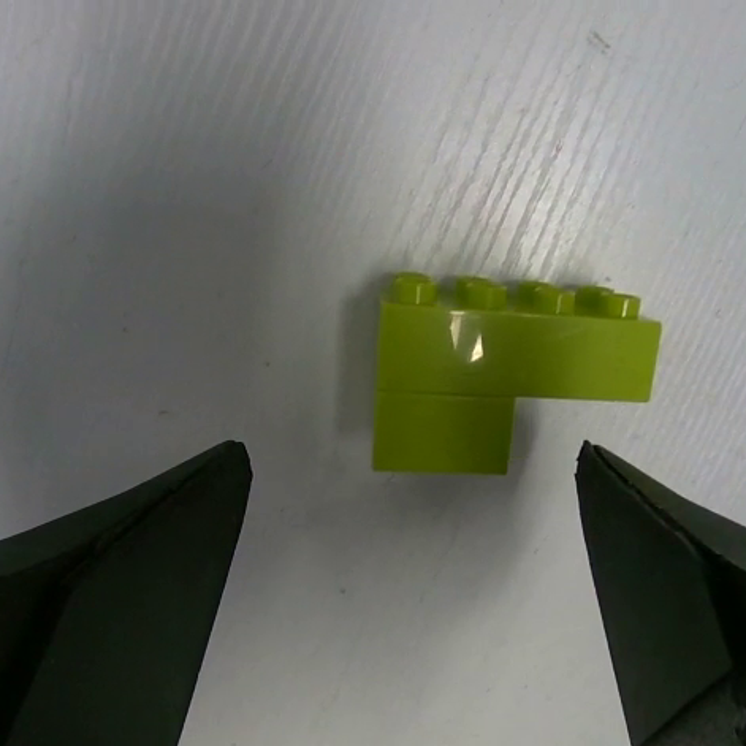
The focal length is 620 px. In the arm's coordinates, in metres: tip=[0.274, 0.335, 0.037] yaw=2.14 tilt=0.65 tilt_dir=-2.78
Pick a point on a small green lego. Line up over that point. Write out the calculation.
Small green lego: pixel (477, 347)
Spot straight below the gripper: (411, 458)
Gap right in the picture ≈ 0.014 m
Gap up in the picture ≈ 0.029 m
Picture right, in the arm's axes = (cos(yaw), sin(yaw)) = (cos(2.14), sin(2.14)) = (-0.539, 0.842)
Picture up, in the arm's axes = (-sin(yaw), cos(yaw)) = (-0.842, -0.539)
Move = gap right × picture right + gap up × picture up = 0.014 × (-0.539, 0.842) + 0.029 × (-0.842, -0.539) = (-0.032, -0.004) m
Target = tip + move = (0.274, 0.335) + (-0.032, -0.004) = (0.242, 0.331) m
Length of the move = √((-0.032)² + (-0.004)²) = 0.032 m
Lined up before the move (within 0.02 m)? 0.032 ≥ 0.02, so no
